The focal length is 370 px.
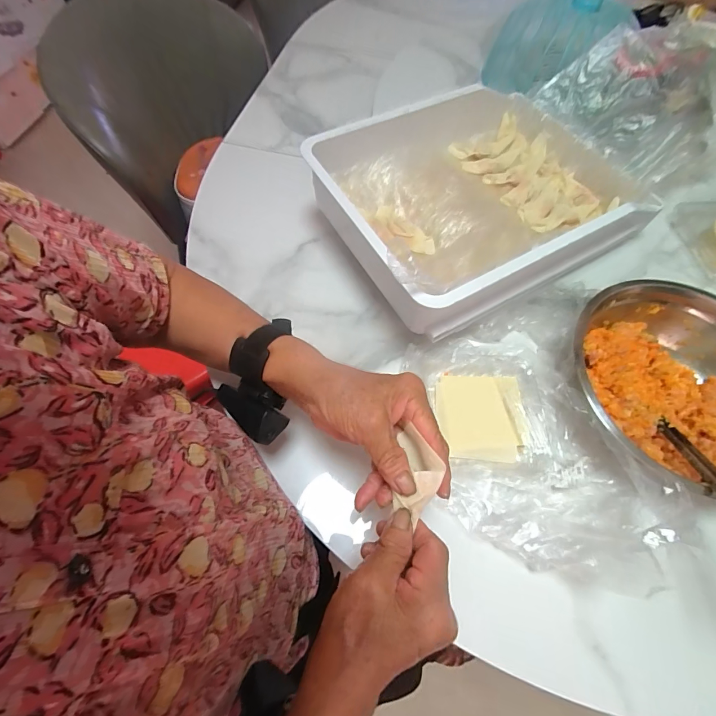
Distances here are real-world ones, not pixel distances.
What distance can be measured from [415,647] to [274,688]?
4.89 inches

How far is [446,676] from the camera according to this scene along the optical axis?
2.844ft

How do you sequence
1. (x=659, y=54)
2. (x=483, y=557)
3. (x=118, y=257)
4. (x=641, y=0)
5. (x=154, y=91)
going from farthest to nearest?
(x=641, y=0) → (x=154, y=91) → (x=659, y=54) → (x=483, y=557) → (x=118, y=257)

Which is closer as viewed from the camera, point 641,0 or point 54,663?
point 54,663

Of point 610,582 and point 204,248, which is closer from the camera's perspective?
point 610,582

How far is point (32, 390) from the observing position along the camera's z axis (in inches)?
6.63

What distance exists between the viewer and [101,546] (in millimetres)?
179

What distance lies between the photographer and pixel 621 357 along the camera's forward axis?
413mm

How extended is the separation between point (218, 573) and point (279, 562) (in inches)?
3.99

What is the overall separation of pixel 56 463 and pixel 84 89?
0.777 metres

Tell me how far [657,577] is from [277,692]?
27.2 cm

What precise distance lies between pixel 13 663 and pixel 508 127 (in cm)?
69.4

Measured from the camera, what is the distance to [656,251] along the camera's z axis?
0.488 metres

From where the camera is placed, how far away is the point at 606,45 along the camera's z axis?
0.481 metres

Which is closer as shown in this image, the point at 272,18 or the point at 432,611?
the point at 432,611

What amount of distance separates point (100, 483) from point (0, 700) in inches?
3.29

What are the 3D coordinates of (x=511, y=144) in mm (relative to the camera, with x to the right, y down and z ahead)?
(221, -307, 527)

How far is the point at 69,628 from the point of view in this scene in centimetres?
15.9

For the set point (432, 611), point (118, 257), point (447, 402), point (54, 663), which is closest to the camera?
point (54, 663)

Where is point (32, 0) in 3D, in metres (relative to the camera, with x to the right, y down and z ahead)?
(-1.447, -1.591, 1.633)

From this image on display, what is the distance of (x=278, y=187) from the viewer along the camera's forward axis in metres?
0.569

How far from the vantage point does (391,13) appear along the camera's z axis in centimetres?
83.0

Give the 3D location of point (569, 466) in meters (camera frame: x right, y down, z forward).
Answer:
(0.216, 0.111, 0.374)
